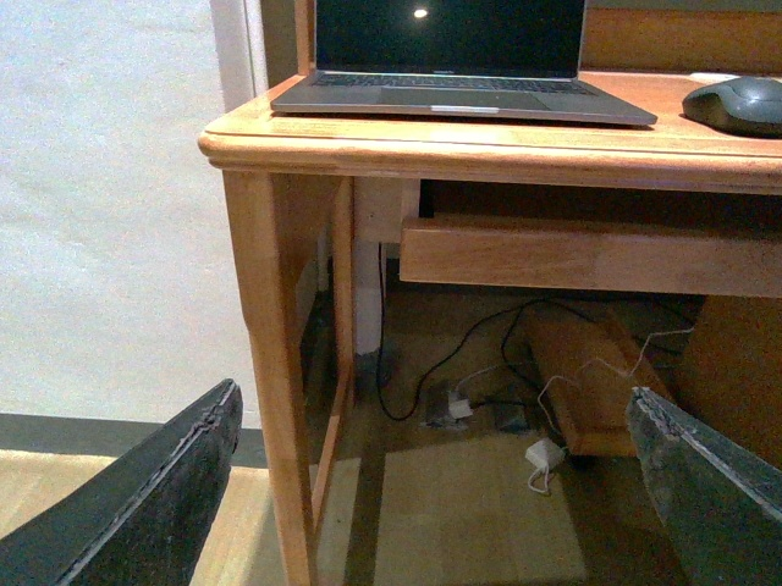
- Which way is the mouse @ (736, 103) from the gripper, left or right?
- right
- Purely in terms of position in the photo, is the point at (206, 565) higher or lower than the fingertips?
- lower
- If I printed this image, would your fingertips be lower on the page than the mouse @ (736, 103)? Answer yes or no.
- yes
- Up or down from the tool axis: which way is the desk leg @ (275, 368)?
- down
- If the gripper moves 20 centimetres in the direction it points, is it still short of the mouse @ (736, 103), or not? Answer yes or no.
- yes
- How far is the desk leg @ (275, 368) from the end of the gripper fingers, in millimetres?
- approximately 365 millimetres
